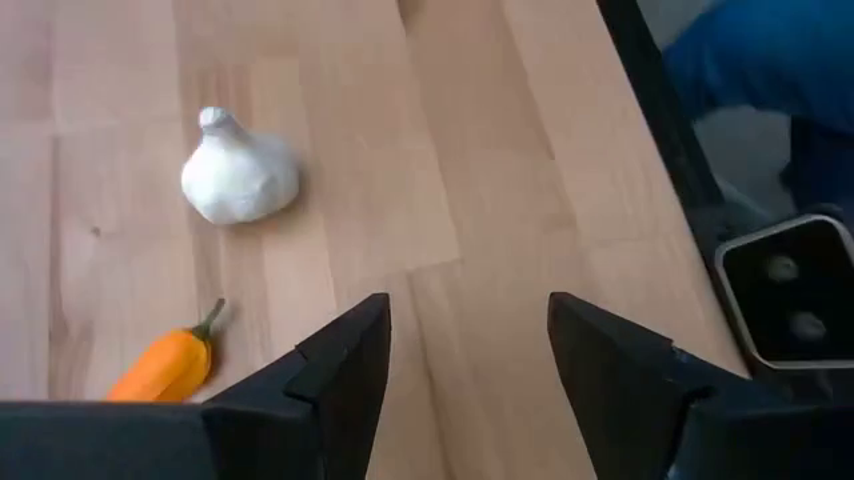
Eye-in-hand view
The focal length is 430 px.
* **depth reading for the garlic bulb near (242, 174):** 13.4 cm
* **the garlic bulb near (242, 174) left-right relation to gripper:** left
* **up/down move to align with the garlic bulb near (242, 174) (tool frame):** up: 3.0 cm
